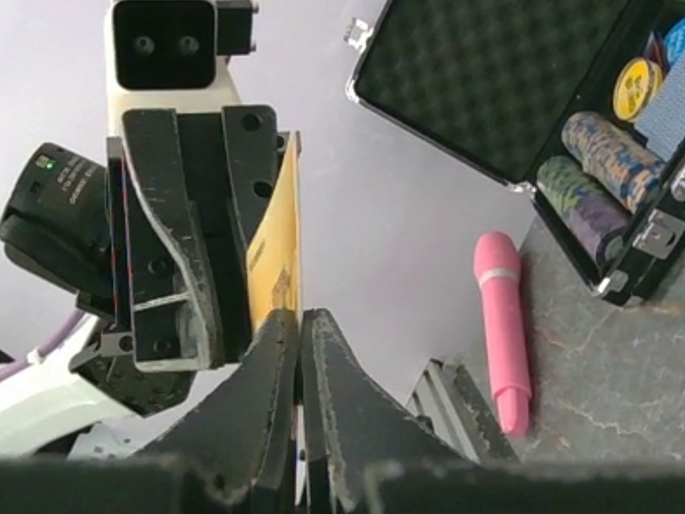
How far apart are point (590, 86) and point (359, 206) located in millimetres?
273

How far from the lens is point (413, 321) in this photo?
2.867 feet

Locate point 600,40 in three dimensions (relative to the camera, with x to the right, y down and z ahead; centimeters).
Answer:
(22.8, -19.2, 67.3)

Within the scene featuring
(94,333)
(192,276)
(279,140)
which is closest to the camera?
(192,276)

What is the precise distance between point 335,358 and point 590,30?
641 millimetres

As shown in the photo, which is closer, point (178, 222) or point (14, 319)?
point (178, 222)

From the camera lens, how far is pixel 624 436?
0.49m

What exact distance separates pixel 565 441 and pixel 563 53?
34.8 cm

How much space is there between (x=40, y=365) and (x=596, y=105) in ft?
1.62

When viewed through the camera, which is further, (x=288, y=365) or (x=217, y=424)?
(x=288, y=365)

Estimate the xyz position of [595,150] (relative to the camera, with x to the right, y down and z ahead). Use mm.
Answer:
(193, -82, 582)

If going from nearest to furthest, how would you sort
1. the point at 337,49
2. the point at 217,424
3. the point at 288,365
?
the point at 217,424
the point at 288,365
the point at 337,49

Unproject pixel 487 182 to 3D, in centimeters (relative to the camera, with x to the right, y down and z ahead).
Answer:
(15.8, -8.3, 83.3)

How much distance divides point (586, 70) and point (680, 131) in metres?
0.19

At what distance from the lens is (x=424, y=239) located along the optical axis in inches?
33.33

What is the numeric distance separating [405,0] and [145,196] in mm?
527

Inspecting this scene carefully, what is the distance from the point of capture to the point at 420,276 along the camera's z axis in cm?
85.9

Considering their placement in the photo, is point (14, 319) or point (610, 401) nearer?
point (610, 401)

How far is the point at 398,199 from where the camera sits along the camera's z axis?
2.728ft

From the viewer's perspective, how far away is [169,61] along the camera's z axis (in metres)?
0.31

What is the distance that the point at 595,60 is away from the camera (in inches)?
26.53

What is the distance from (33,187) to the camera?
0.35 metres

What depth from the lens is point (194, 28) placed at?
0.993ft
